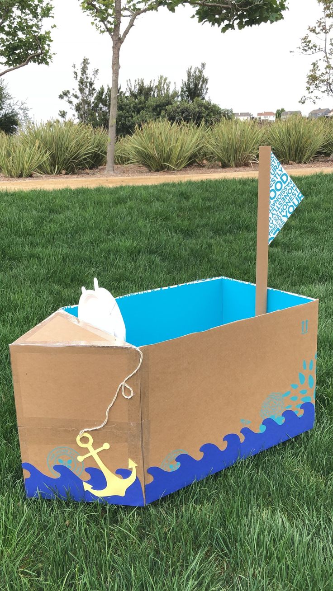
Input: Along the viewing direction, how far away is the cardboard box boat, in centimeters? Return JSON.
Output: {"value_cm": 211}
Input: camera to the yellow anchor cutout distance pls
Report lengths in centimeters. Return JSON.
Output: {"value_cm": 212}
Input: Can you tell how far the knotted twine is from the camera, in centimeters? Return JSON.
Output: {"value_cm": 202}
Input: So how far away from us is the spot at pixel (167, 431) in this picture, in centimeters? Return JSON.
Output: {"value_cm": 211}
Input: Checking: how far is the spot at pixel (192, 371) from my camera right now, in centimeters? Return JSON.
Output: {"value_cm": 215}
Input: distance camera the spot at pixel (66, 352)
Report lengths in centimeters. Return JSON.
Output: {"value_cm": 204}
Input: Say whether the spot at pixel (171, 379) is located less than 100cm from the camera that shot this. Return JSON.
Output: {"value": false}
